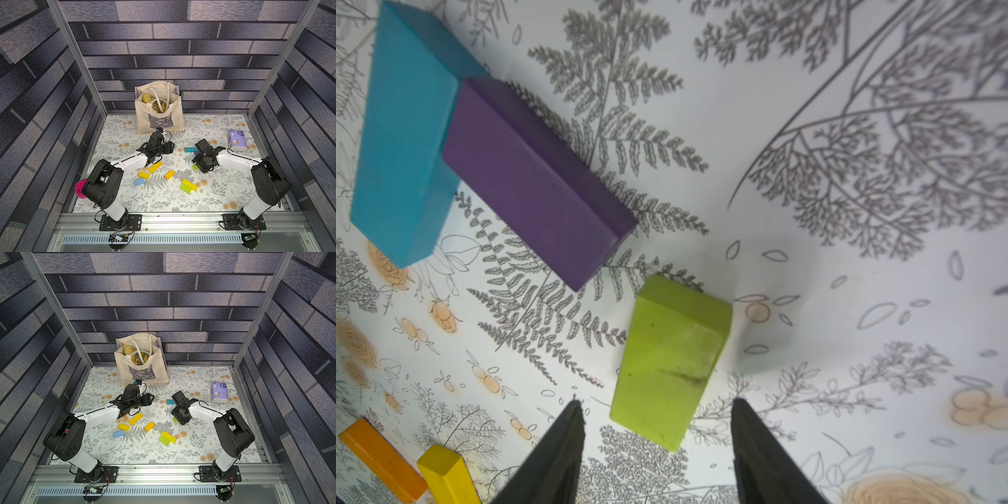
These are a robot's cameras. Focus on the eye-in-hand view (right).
Is the gripper going to be short of the purple block seen at (533,183) even after moving 30 mm in the direction it points? (Y/N)
Answer:
N.
how far left or right do the fingers have to go to be in line with the purple block seen at (533,183)
Give it in millimeters. Reply in plain English.
Answer:
Roughly 36 mm left.
Determine, in the wrist camera frame, whether the TCP must shift up or down to point straight at the lime green block seen at (671,363). Reply in plain English.
Answer:
Head up to aim at the lime green block seen at (671,363).
Depth estimate for the lime green block seen at (671,363), please. Give it in millimeters. Reply in plain English.
Answer:
93 mm from the camera.
I need to line up with the lime green block seen at (671,363). How far sideways, in millimeters? Reply in plain English.
Answer:
Probably 6 mm right.
How far is the purple block seen at (533,183) displaced vertically from the end effector's aim, in the end effector frame, in millimeters? Reply in plain English.
Answer:
Go 68 mm up.
